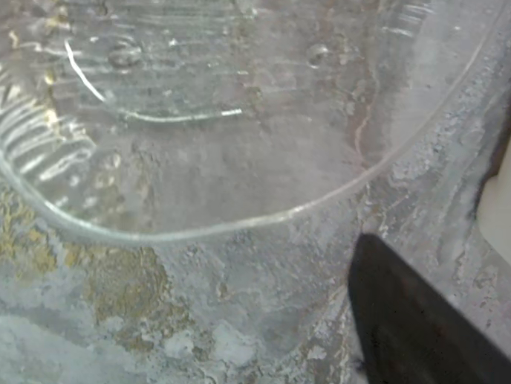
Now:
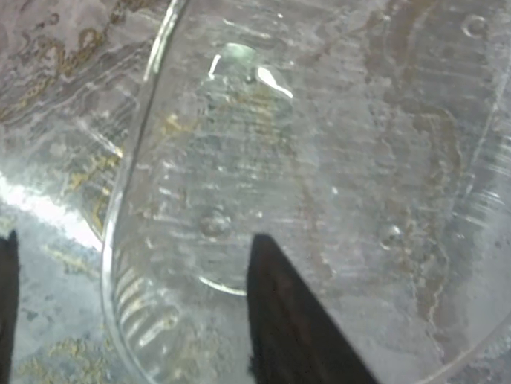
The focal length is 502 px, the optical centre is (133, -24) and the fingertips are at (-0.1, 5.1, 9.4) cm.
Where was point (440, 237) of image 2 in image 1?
[371, 60]
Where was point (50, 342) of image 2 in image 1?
out of view
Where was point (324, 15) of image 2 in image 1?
out of view
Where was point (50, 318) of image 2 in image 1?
out of view
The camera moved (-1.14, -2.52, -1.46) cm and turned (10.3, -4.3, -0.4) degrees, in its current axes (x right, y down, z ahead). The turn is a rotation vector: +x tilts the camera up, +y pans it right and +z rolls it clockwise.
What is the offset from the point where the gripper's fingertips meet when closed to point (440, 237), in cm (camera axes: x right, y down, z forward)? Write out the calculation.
Same point in image 1: (371, 60)
Lens distortion: small, but non-square pixels can throw off triangulation
Depth: about 16.6 cm
Right of the camera: about 10.2 cm
Down from the camera: about 8.1 cm
From the fingertips = (right, down, depth) - fingertips = (10.2, 8.1, 16.6) - (-0.1, 5.1, 9.4) = (10.3, 3.0, 7.2) cm
Between the fingers? no
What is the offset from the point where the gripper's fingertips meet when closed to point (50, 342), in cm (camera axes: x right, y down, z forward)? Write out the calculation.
Same point in image 1: out of view, so can't triangulate
Depth: about 13.1 cm
Right of the camera: about -2.2 cm
Down from the camera: about 8.9 cm
From the fingertips = (right, down, depth) - fingertips = (-2.2, 8.9, 13.1) - (-0.1, 5.1, 9.4) = (-2.1, 3.8, 3.7) cm
Between the fingers? no
